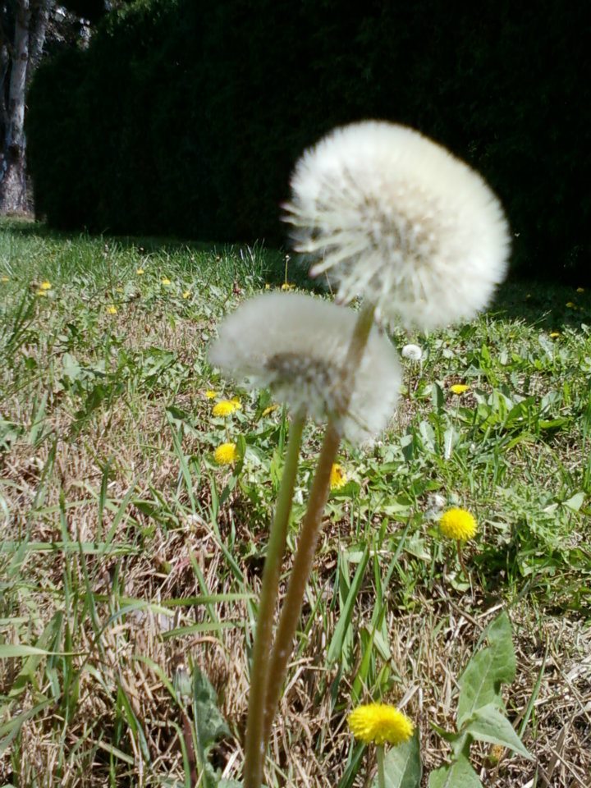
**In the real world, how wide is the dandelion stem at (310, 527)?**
Approximately 0.4 centimetres

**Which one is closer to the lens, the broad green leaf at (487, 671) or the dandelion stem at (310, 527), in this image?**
The dandelion stem

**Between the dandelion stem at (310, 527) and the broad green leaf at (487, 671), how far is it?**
Approximately 12.8 centimetres

